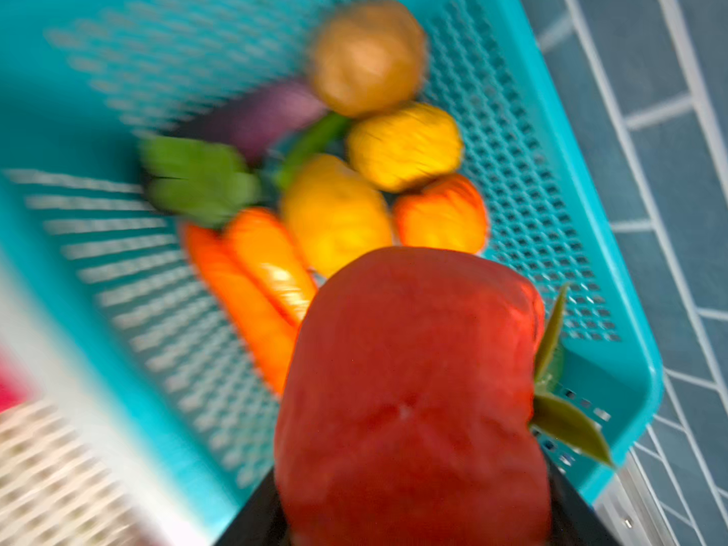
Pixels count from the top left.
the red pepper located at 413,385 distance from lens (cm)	6.6
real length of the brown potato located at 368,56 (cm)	8.3
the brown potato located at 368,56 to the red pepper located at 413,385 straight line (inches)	7.3
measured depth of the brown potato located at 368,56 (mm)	197
